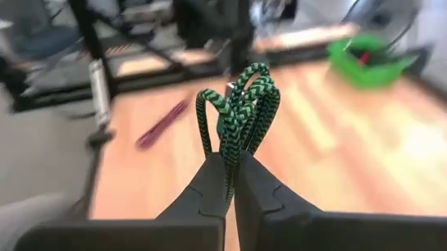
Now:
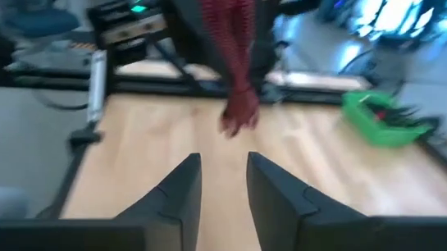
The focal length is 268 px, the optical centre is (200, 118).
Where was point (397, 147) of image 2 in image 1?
[386, 85]
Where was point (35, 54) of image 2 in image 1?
[49, 73]
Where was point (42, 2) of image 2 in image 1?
[43, 22]
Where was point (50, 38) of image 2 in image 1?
[59, 54]
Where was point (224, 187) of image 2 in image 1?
hidden
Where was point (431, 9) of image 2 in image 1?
out of view
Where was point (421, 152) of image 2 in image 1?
[411, 84]
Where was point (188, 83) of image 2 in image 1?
[179, 70]
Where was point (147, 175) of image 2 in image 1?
[155, 158]
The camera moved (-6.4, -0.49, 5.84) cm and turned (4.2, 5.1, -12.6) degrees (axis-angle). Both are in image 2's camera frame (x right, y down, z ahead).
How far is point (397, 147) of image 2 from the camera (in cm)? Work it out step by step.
Same point in image 1: (386, 85)
Lens distortion: small
With the camera's turn undone = (386, 85) rotated by (-4.2, -5.1, 12.6) degrees = (353, 142)
Shift in x = 353 - 397 = -44 px
Pixels from centre = 353 - 200 = 153 px
Depth = (focal length * move right - pixels from centre * move ahead) / shift = (268 * (-6.4) - 153 * 5.84) / (-44) = (-1715.2 - 893.52) / (-44) = -2608.72 / (-44) = 59.3 cm
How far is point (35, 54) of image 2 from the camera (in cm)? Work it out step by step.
Same point in image 1: (49, 73)
Lens distortion: small
With the camera's turn undone = (49, 73) rotated by (-4.2, -5.1, 12.6) degrees = (31, 55)
Shift in x = 31 - 35 = -4 px, too small to triangulate
Depth by eye ≈ 242.2 cm
